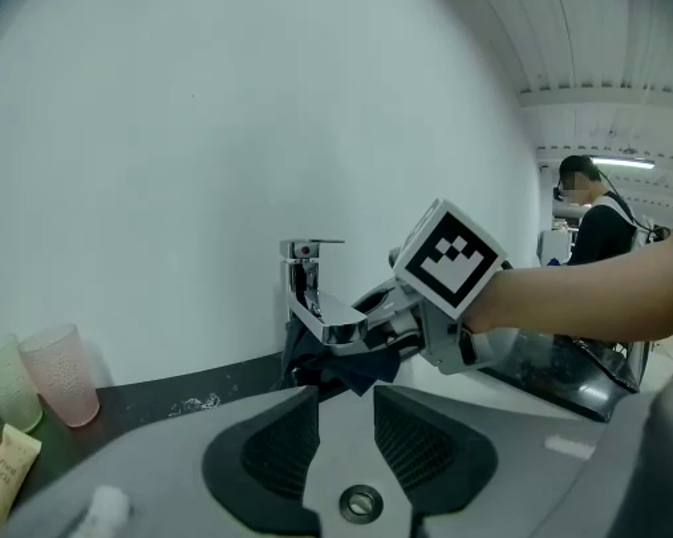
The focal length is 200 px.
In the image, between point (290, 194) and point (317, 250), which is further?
point (290, 194)

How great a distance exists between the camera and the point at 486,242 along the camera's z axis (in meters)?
0.13

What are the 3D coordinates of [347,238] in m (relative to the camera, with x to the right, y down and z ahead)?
(0.018, -0.054, 0.348)

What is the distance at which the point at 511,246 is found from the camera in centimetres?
110.6

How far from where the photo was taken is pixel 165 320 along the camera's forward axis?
0.20 metres

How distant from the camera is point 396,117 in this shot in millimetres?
389

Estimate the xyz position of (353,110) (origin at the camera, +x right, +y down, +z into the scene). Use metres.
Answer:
(0.030, -0.297, 0.328)

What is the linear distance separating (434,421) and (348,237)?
311 millimetres

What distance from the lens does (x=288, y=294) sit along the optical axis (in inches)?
9.12

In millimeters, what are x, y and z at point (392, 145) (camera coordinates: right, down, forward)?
(116, -266, 389)

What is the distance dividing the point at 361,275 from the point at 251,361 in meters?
0.24

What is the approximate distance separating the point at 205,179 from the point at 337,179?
0.658 ft

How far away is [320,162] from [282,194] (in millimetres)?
86

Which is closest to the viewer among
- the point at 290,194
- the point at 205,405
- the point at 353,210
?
the point at 205,405

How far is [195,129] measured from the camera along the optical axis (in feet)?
0.66

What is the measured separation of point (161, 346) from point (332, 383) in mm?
227

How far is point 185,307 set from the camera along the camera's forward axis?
215 mm

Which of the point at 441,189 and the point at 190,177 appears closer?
the point at 190,177

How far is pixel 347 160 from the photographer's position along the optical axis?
1.092 feet

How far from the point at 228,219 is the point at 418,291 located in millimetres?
237

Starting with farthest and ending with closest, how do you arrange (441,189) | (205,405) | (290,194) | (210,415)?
(441,189), (290,194), (205,405), (210,415)

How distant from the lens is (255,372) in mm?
234

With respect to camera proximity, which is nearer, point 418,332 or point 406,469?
point 406,469
